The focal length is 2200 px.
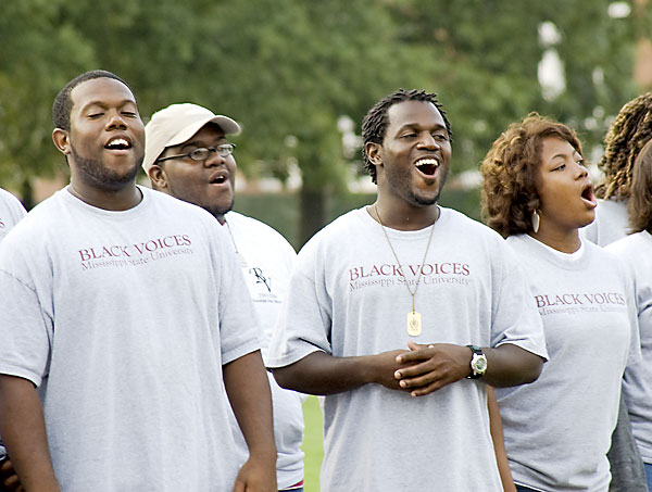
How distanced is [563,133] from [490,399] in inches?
65.9

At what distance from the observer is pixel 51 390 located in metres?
6.62

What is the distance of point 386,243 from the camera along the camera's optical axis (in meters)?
7.63

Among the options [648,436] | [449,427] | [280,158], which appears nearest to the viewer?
[449,427]

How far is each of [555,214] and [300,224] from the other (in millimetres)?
38444

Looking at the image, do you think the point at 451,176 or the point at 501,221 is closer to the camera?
the point at 501,221

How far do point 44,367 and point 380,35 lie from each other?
110 feet

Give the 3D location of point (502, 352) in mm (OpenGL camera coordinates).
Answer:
(597, -360, -7430)

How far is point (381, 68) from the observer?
125 ft

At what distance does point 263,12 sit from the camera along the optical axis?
36.2m

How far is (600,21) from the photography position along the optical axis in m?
44.0

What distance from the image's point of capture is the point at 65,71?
32.6m

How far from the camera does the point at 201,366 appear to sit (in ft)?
22.7

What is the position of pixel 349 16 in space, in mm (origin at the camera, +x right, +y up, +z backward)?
(417, 4088, -39187)

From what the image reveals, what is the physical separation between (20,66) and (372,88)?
8041 millimetres

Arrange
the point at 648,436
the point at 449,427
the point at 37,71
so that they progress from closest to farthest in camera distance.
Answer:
the point at 449,427 → the point at 648,436 → the point at 37,71

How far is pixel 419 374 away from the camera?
23.3 ft

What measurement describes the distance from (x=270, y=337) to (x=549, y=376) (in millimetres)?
1340

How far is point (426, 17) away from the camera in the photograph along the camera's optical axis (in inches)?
1785

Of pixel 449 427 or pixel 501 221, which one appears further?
pixel 501 221

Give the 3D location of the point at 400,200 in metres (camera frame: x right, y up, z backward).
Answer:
(0.26, 0.16, -7.78)

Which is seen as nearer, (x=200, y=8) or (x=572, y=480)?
(x=572, y=480)

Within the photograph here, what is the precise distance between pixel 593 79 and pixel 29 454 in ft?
132
